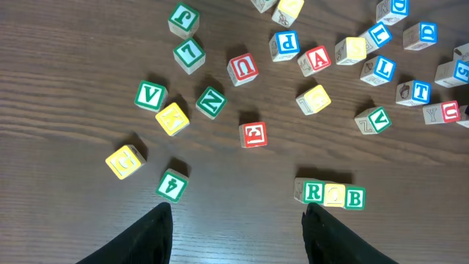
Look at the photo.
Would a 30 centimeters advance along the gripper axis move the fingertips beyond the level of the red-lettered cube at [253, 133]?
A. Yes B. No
A
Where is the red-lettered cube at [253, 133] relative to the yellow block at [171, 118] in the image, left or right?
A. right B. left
A
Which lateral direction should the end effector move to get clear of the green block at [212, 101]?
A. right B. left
A
